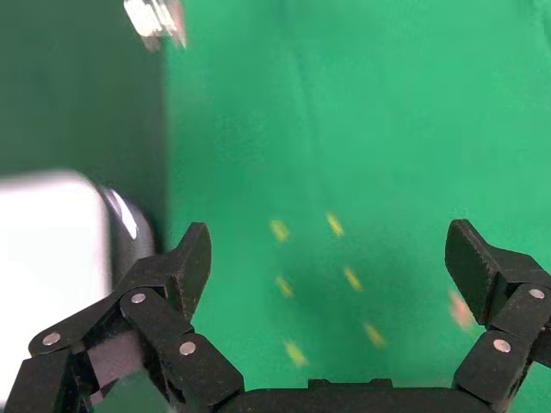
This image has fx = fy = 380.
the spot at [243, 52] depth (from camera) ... 453 mm.
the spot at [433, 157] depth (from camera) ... 398 mm.
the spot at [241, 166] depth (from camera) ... 425 mm.
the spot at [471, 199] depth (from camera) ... 383 mm.
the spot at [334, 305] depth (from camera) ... 380 mm.
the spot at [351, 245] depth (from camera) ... 390 mm.
